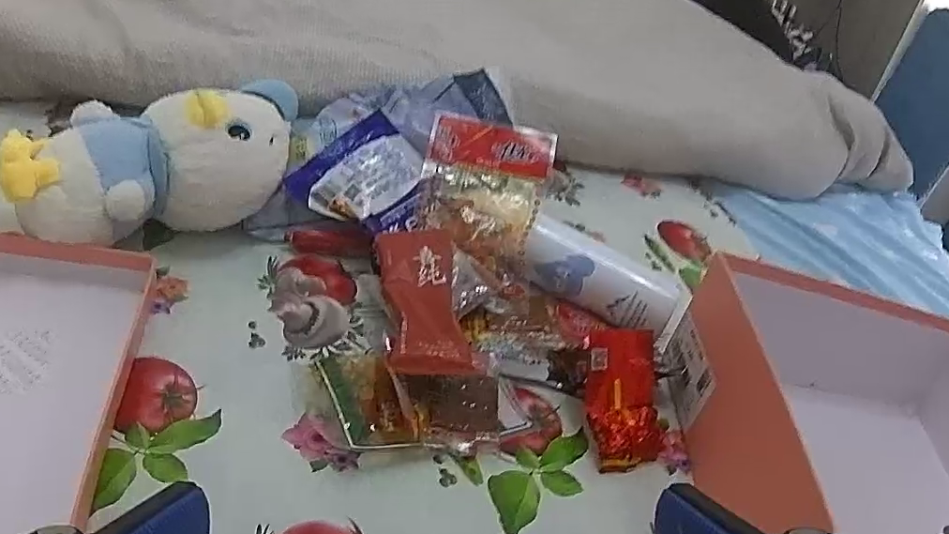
Question: To make the plush duck bump the red foil pack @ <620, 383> by a sideways shove, should the shove go leftward or rightward, as the camera sees it?
Answer: rightward

Question: Which of the plush duck or the red foil pack would a right-to-left scan of the image pass over second?
Answer: the plush duck

Question: Suppose the photo fades out column by column, beginning on the left. Is the orange box @ <859, 417> gone before the middle of the picture?
Answer: no

